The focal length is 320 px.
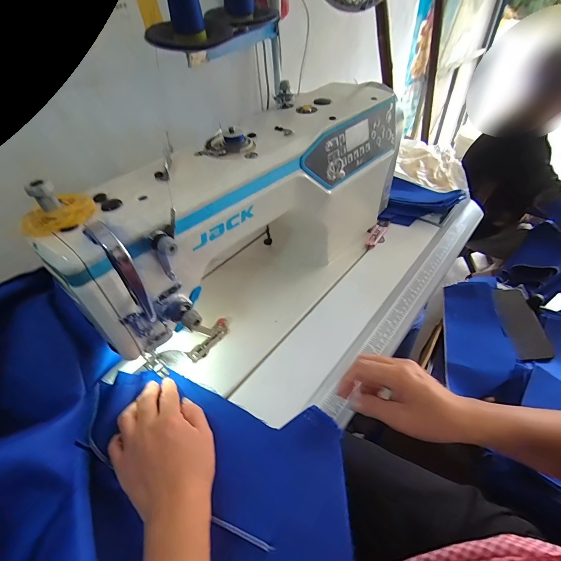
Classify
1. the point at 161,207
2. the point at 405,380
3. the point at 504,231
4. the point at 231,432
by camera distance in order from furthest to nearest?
the point at 504,231, the point at 231,432, the point at 405,380, the point at 161,207

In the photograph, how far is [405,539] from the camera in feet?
1.364

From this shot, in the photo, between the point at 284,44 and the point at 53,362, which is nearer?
the point at 53,362

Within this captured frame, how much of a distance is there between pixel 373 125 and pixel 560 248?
1.007 meters

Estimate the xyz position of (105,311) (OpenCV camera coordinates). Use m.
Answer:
(-0.144, 0.026, 0.267)

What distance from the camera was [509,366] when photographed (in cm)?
59.7

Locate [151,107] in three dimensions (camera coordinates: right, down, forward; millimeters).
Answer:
(-281, -375, 707)

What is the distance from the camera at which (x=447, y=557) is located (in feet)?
1.169

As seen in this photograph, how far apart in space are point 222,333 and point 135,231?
222 millimetres

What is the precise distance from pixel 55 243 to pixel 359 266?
0.423m

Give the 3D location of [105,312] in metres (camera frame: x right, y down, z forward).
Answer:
(-0.144, 0.027, 0.268)

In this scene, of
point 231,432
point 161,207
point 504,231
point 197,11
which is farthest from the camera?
point 504,231

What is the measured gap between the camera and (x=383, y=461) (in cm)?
46.7

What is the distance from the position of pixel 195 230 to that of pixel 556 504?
61.5 cm

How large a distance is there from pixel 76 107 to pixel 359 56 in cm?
88.0

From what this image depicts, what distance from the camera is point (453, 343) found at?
64.1cm

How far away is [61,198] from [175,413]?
0.225 meters

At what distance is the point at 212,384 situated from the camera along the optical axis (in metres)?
0.392

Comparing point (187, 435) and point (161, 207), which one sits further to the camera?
point (187, 435)

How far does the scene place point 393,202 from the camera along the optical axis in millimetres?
619

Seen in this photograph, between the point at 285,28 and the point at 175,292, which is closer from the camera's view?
the point at 175,292

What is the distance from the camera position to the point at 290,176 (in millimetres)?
347

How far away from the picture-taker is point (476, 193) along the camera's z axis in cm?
114.3
